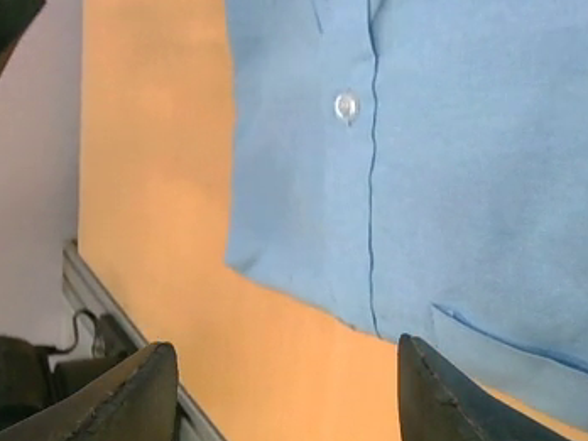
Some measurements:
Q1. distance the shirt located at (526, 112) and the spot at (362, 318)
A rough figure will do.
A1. 11 centimeters

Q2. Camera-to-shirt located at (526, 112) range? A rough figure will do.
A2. 17 centimeters

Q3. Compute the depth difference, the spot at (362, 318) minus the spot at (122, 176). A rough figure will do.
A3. -37 centimeters

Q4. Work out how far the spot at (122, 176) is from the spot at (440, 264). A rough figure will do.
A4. 46 centimeters

